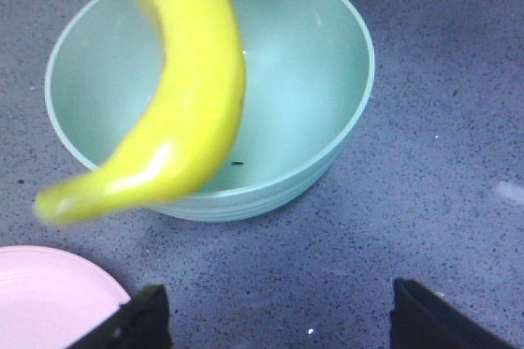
Prompt: so is the banana at (179, 144) left of the tool tip or what
Response: yes

Prompt: Figure out whether the pink plate at (42, 297) lies left or right of the hand.
Response: left

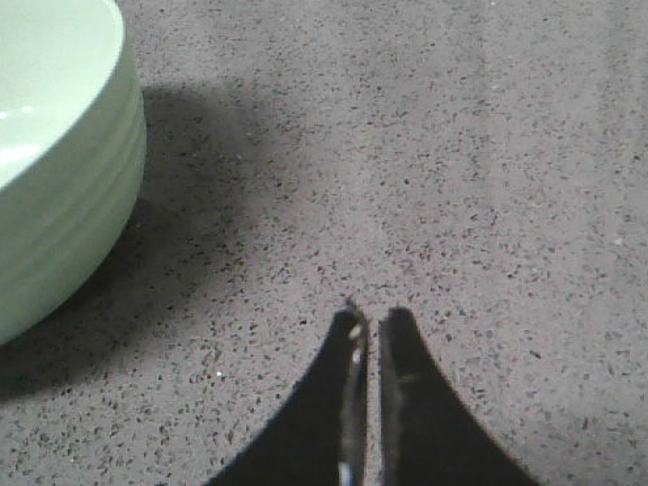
Prompt: so is the bowl at (45, 125) left of the tool tip or what
Response: yes

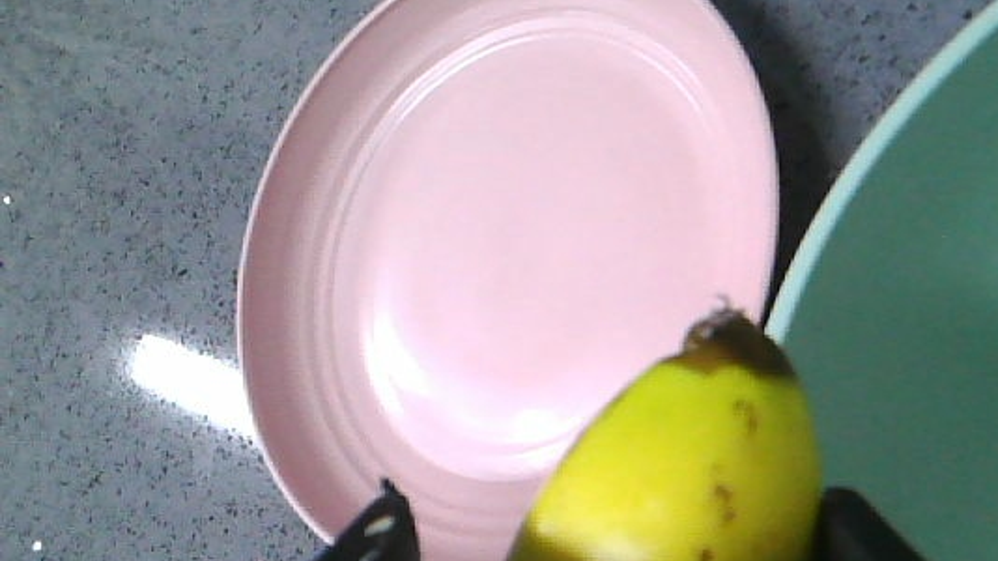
Prompt: so is the pink plate at (520, 178) left of the tool tip or what
Response: yes

